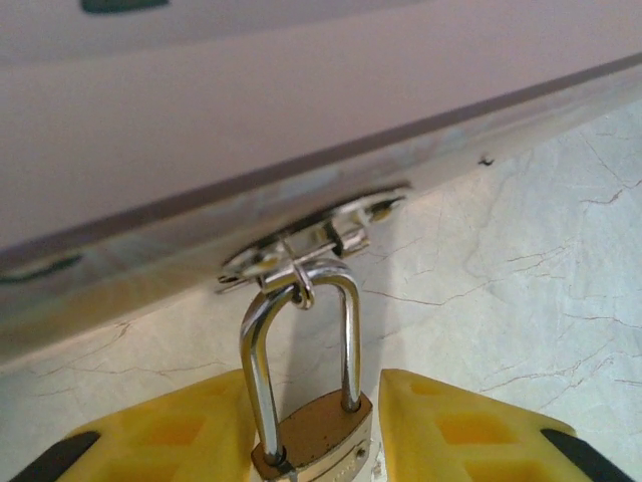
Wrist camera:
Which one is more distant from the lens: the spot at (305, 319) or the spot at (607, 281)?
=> the spot at (607, 281)
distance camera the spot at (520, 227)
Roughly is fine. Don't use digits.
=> fifteen centimetres
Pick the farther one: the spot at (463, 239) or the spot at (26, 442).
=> the spot at (463, 239)
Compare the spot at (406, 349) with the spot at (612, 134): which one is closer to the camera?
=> the spot at (406, 349)
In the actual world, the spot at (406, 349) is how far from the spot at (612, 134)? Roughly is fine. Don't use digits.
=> sixteen centimetres
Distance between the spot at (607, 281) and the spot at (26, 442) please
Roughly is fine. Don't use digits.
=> twenty-one centimetres
